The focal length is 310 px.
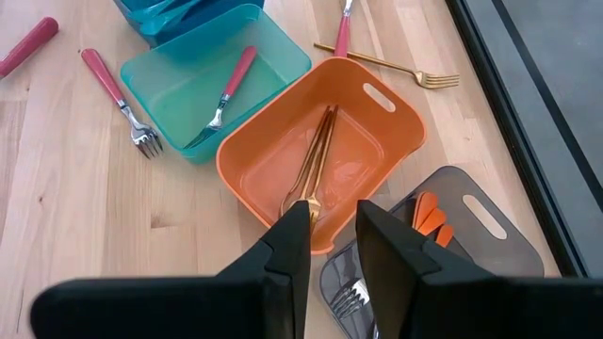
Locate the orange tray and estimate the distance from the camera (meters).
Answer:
(391, 121), 0.363 meters

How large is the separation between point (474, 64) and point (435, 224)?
285 millimetres

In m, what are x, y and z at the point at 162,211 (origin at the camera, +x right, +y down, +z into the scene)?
(-0.153, 0.047, 0.336)

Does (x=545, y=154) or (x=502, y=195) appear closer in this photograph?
(x=502, y=195)

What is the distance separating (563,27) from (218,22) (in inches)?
97.28

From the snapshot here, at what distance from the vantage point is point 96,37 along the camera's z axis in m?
0.406

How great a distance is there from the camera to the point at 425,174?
398mm

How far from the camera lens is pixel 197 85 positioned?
399mm

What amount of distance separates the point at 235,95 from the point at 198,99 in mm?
47

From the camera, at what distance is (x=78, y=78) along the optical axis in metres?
0.380

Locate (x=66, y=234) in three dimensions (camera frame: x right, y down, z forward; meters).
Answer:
(-0.244, 0.069, 0.314)

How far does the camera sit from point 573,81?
5.764 feet

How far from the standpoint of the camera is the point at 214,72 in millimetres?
409

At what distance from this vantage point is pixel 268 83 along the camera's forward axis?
415 millimetres

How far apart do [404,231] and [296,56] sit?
0.336 meters

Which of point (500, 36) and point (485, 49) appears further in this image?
point (500, 36)

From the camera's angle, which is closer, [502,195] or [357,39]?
[502,195]

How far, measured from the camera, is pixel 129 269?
0.311 meters
